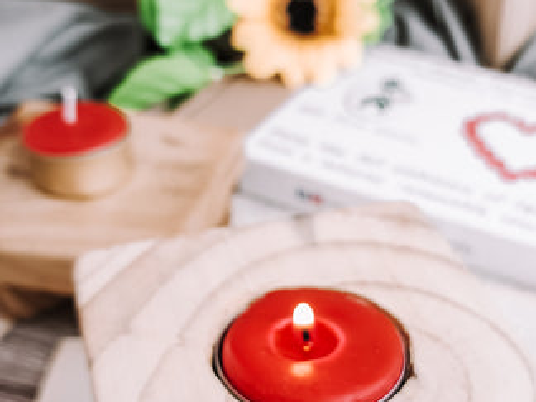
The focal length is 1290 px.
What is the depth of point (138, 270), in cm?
31.8
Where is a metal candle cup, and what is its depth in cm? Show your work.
Location: (313, 356)
Edge pixels: (215, 356), (407, 356)
Span in pixels = 407 − 215 = 192 px
True span ≈ 4.4 cm
Depth = focal length × true span / span in pixels = 1290 × 4.4 / 192 = 29.6 cm
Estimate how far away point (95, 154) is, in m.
0.378
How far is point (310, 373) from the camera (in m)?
0.292
